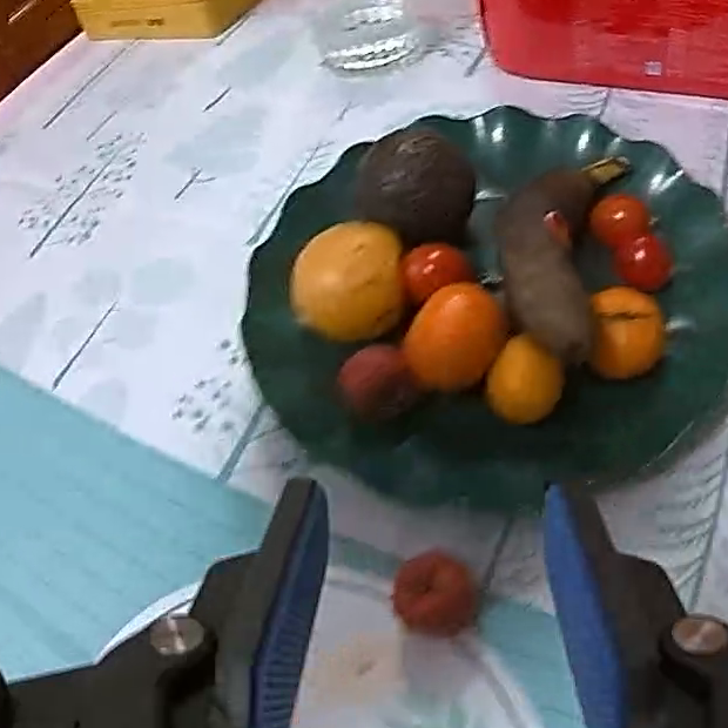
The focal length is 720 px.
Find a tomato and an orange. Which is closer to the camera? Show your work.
Tomato: pixel (642, 263), depth ≈ 32.3 cm
Orange: pixel (460, 332), depth ≈ 28.8 cm
Depths: 28.8 < 32.3
Closer: orange
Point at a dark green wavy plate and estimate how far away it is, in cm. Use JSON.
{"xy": [446, 455], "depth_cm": 29.2}
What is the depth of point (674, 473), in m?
0.281
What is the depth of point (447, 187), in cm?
33.5
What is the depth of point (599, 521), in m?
0.104
